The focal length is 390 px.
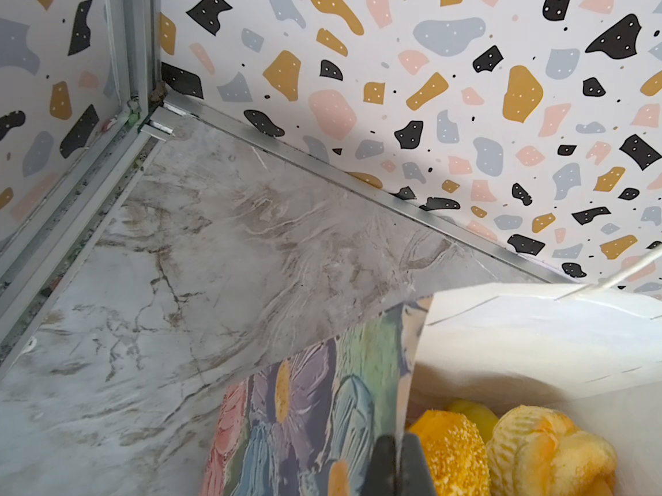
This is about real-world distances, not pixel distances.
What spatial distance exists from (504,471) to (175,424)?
9.43 inches

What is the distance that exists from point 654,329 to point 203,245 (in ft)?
1.159

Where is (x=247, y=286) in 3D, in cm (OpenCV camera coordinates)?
(-7.5, 3.4, 38.3)

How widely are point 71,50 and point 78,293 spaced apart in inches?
7.49

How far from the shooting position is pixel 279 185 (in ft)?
1.466

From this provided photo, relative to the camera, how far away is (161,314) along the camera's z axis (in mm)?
350

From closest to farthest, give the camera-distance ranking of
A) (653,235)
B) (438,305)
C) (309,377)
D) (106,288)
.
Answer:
(438,305), (309,377), (106,288), (653,235)

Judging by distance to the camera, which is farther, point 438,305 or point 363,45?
point 363,45

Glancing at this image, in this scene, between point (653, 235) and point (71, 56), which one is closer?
point (71, 56)

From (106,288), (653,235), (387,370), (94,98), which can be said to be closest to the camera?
(387,370)

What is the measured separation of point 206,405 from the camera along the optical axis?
33.1 centimetres

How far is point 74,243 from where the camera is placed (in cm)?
37.2

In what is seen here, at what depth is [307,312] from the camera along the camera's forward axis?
0.390 metres

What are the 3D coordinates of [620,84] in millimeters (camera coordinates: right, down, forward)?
(284, -150, 334)

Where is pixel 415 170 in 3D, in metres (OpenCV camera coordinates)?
(0.110, -0.093, 0.483)

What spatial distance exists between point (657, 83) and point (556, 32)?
0.116 m

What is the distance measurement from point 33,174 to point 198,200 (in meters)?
0.130

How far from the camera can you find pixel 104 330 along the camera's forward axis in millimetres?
334

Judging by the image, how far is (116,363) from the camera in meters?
0.326

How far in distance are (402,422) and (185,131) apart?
0.417m

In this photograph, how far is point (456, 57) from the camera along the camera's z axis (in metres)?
0.358

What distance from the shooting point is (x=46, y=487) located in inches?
11.23

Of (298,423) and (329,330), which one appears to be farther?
(329,330)
